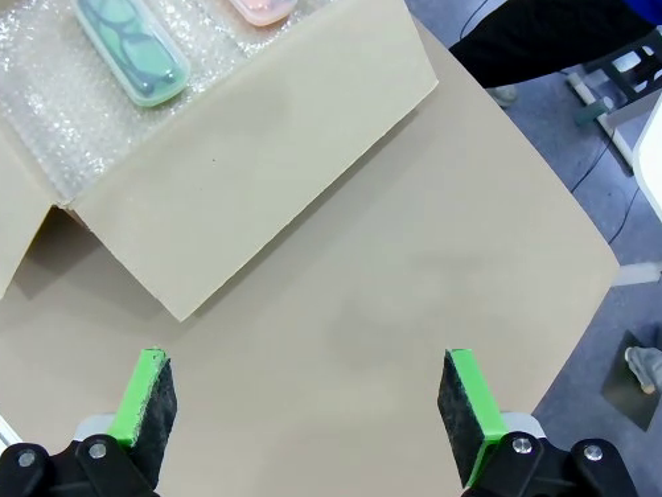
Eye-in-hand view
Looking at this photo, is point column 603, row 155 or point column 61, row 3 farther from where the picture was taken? Point column 603, row 155.
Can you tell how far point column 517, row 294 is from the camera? 48.9 cm.
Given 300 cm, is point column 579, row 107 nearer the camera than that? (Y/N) Y.
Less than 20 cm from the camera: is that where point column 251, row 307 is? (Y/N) N.
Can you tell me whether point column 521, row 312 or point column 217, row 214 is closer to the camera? Point column 217, row 214.
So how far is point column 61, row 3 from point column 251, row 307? 36.4 cm.
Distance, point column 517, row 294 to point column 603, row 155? 158.5 cm.
